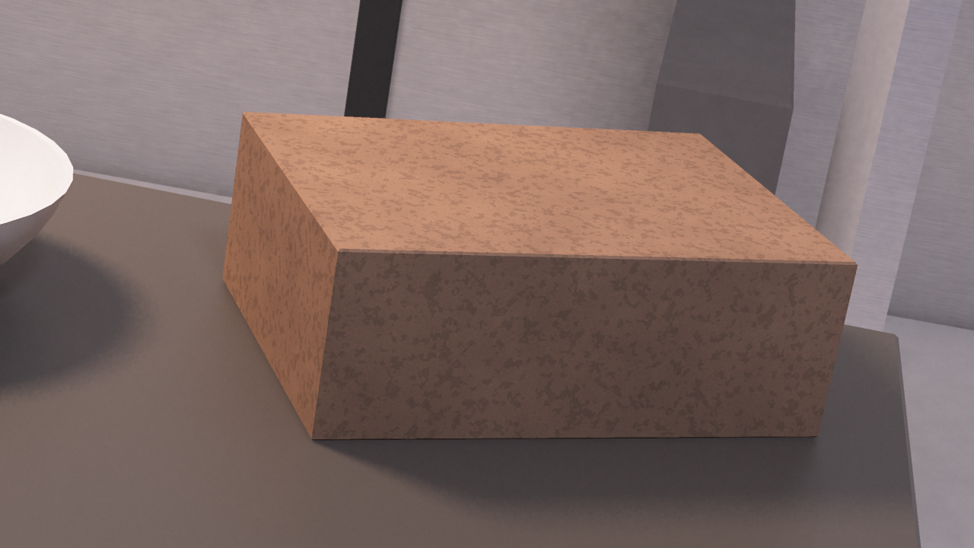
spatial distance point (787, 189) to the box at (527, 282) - 7.5 feet
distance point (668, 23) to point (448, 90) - 1.0 feet
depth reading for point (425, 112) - 9.8 feet
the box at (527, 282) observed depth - 2.4 feet
